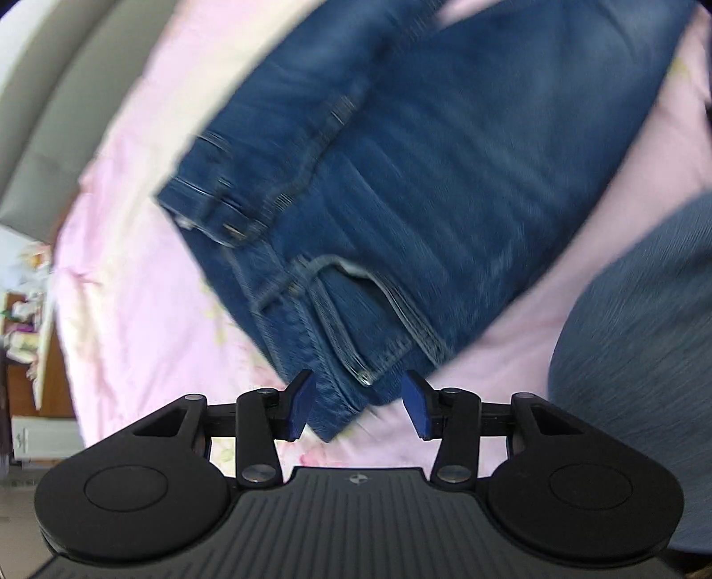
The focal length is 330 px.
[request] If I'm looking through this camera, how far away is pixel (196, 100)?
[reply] around 40.2 centimetres
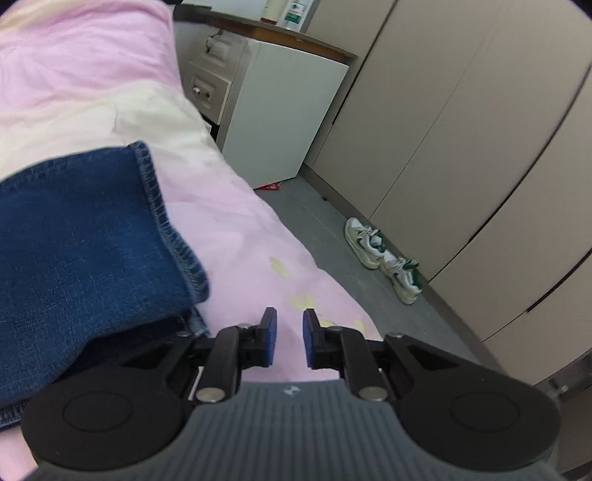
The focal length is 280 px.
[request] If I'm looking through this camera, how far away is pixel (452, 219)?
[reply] around 97.5 centimetres
